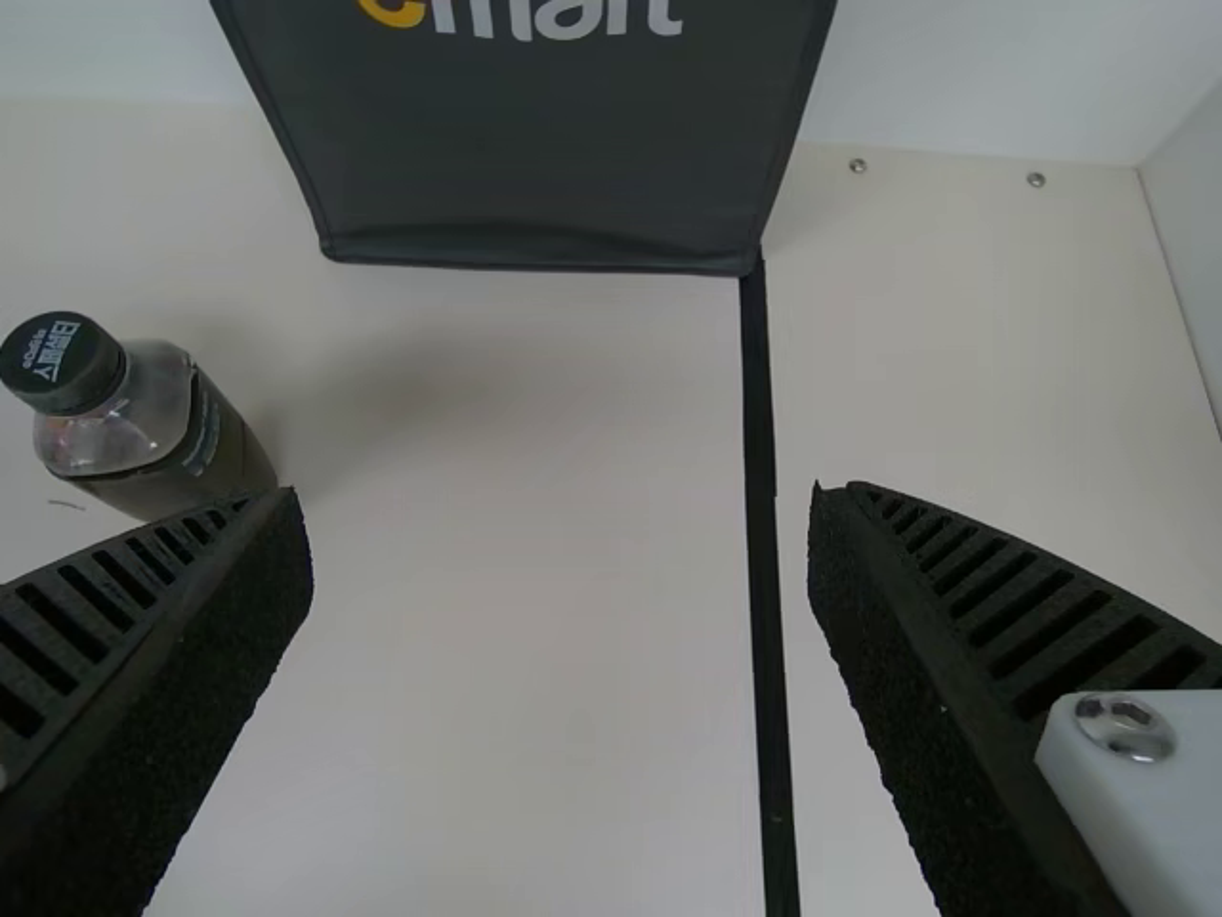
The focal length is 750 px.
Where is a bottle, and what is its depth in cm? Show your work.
Pixel: (142, 419)
Edge pixels: (60, 479), (196, 365)
Apparent span = √((196 - 60)² + (479 - 365)²) = 177 px
Real span ≈ 7.3 cm
Distance = focal length × real span / apparent span = 750 × 7.3 / 177 = 30.9 cm
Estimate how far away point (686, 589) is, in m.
0.431
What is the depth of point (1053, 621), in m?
0.079
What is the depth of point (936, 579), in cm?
8.9
